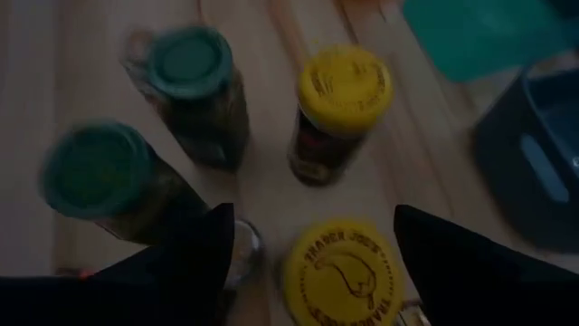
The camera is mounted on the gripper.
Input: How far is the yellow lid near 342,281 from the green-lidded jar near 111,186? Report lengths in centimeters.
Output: 10.2 centimeters
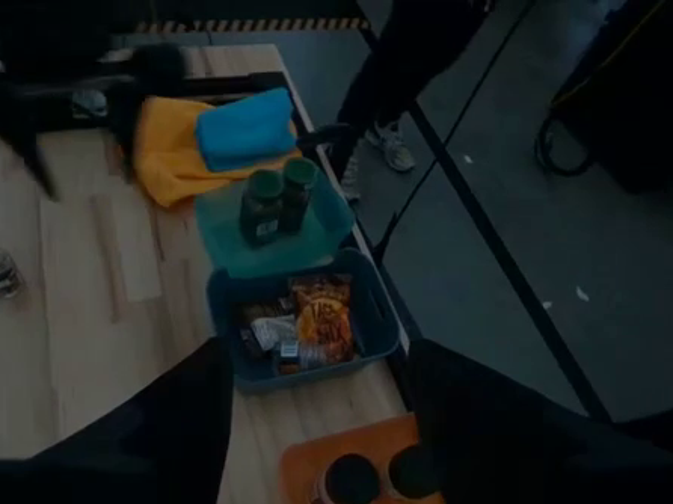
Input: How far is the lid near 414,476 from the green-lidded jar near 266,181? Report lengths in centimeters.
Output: 37.0 centimeters
